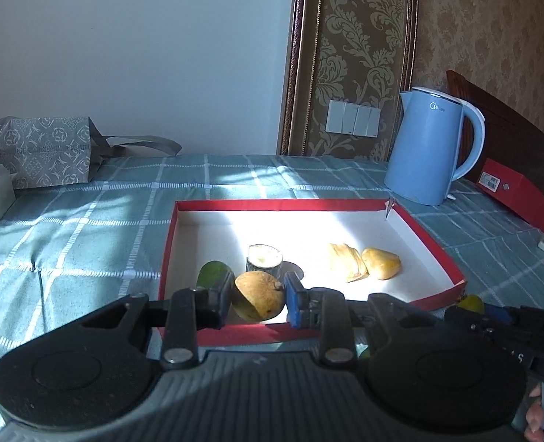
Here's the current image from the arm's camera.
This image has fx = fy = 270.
Query: What's the 3D distance the red tray at (430, 243) to the surface at (336, 232)? Report lengths in cm. Round it.
Result: ~13 centimeters.
Query: Need the farther of the brownish-yellow fruit at (259, 296) and the surface at (468, 213) from the camera.
Result: The surface at (468, 213).
Query: How far back from the lens is the surface at (242, 214)? Report lengths in cm. Round it.
Result: ~35 centimeters.
Query: Depth to the red tray at (430, 243), please. Report lengths in cm. Round it.
Result: ~31 centimeters.
Query: Based on this photo, what's the distance between the surface at (291, 239) and the brownish-yellow fruit at (259, 296)? Report lengths in cm. Round it.
Result: ~21 centimeters.
Query: Which of the two, the surface at (196, 309) or the surface at (416, 91), is further from the camera?
Result: The surface at (416, 91).
